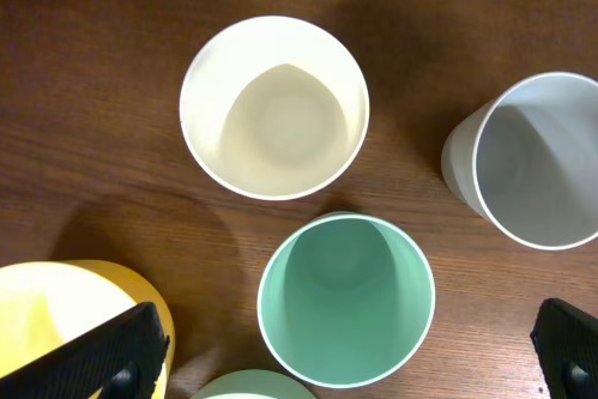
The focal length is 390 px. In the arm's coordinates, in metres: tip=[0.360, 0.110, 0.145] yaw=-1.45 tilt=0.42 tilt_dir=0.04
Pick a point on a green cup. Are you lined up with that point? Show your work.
Green cup: pixel (345, 304)
Spot straight below the gripper: (341, 228)
Error right in the picture: about 0.004 m
Error up in the picture: about -0.046 m
Picture right, in the arm's axes = (cos(yaw), sin(yaw)) = (cos(-1.45), sin(-1.45)) = (0.121, -0.993)
Picture up, in the arm's axes = (-sin(yaw), cos(yaw)) = (0.993, 0.121)
Move = error right * picture right + error up * picture up = 0.004 * (0.121, -0.993) + (-0.046) * (0.993, 0.121) = (-0.045, -0.010) m
New position = tip + move = (0.360, 0.110) + (-0.045, -0.010) = (0.315, 0.100) m
Distance to move = sqrt((-0.045)^2 + (-0.010)^2) = 0.046 m
Lined up (within 0.02 m)? 0.046 >= 0.02, so no
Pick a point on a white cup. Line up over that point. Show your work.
White cup: pixel (539, 161)
Spot straight below the gripper: (341, 228)
Error right in the picture: about 0.120 m
Error up in the picture: about 0.045 m
Picture right, in the arm's axes = (cos(yaw), sin(yaw)) = (cos(-1.45), sin(-1.45)) = (0.121, -0.993)
Picture up, in the arm's axes = (-sin(yaw), cos(yaw)) = (0.993, 0.121)
Move = error right * picture right + error up * picture up = 0.120 * (0.121, -0.993) + 0.045 * (0.993, 0.121) = (0.059, -0.114) m
New position = tip + move = (0.360, 0.110) + (0.059, -0.114) = (0.419, -0.004) m
Distance to move = sqrt(0.059^2 + (-0.114)^2) = 0.128 m
Lined up to begin with (within 0.02 m)? 0.128 >= 0.02, so no
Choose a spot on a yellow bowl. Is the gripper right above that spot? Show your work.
Yellow bowl: pixel (38, 302)
Spot straight below the gripper: (341, 228)
Error right in the picture: about -0.187 m
Error up in the picture: about -0.048 m
Picture right, in the arm's axes = (cos(yaw), sin(yaw)) = (cos(-1.45), sin(-1.45)) = (0.121, -0.993)
Picture up, in the arm's axes = (-sin(yaw), cos(yaw)) = (0.993, 0.121)
Move = error right * picture right + error up * picture up = -0.187 * (0.121, -0.993) + (-0.048) * (0.993, 0.121) = (-0.070, 0.180) m
New position = tip + move = (0.360, 0.110) + (-0.070, 0.180) = (0.290, 0.290) m
Distance to move = sqrt((-0.070)^2 + 0.180^2) = 0.193 m
Lined up (within 0.02 m)? 0.193 >= 0.02, so no
